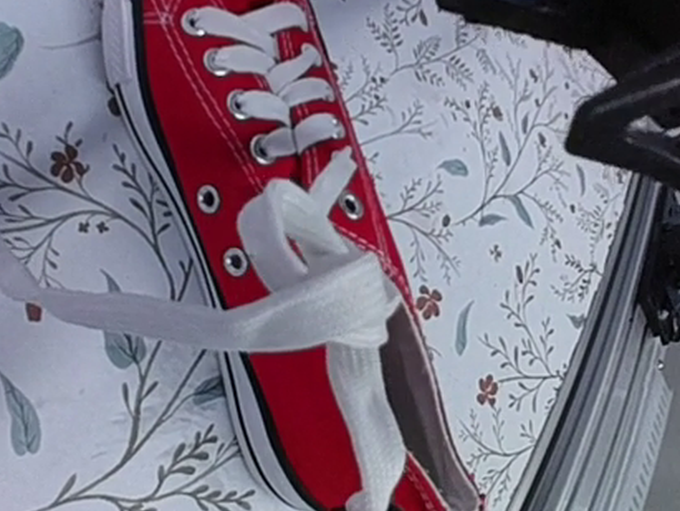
- How much distance separates the camera from the point at (x=505, y=285), in m? Use a full sentence.
- The point at (x=505, y=285) sits 0.319 m from the camera.
- How far do you reckon the point at (x=381, y=503) is from the point at (x=325, y=316), in m? Use a full sentence.
- The distance of the point at (x=381, y=503) from the point at (x=325, y=316) is about 0.030 m.
- How distant is the point at (x=624, y=460) from the point at (x=412, y=119), in m? Use a full sentence.
- The vector from the point at (x=412, y=119) to the point at (x=624, y=460) has a length of 0.306 m.
- Of the point at (x=381, y=503) and the point at (x=275, y=116), which is a longer way from the camera? Use a full sentence.
- Given the point at (x=381, y=503) and the point at (x=275, y=116), the farther one from the lens is the point at (x=275, y=116).
- Guess how far the point at (x=412, y=119) is from the lens. I need it in m. Use a full sentence.
- The camera's distance to the point at (x=412, y=119) comes out to 0.294 m.
- Based on this photo, what's the distance between the point at (x=505, y=285) and the point at (x=258, y=420), in m? Use a full sentence.
- A straight line from the point at (x=505, y=285) to the point at (x=258, y=420) would be 0.192 m long.
